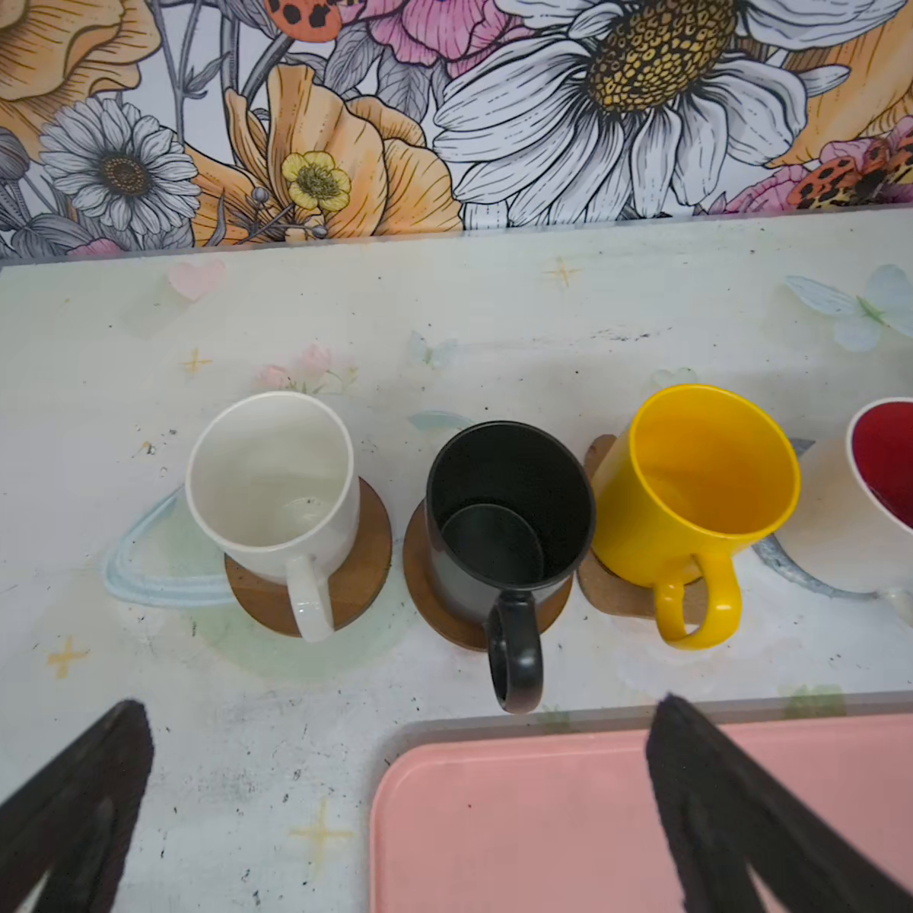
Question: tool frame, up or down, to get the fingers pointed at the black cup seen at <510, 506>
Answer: down

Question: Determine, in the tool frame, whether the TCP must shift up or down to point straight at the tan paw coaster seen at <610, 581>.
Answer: down

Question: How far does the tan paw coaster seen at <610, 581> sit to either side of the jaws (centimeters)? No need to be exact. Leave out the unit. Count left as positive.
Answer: -13

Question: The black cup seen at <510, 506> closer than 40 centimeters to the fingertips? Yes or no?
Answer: Yes

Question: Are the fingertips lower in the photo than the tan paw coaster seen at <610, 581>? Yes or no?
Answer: Yes

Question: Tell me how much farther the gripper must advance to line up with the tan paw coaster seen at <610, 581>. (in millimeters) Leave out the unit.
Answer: 188

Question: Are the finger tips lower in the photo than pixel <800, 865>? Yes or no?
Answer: No

